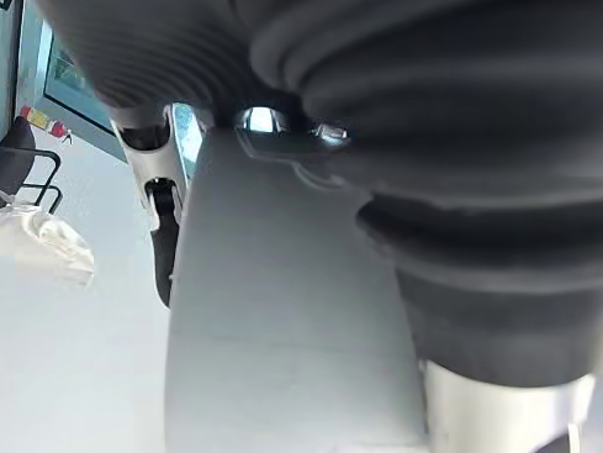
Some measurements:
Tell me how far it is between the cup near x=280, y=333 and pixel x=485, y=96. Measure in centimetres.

5.2 cm

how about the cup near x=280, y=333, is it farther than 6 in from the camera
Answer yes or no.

no

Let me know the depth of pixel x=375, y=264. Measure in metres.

0.076 m

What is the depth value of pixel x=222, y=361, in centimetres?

7.2 cm

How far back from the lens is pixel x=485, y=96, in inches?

1.7 in

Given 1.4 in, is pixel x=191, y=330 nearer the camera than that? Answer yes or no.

no

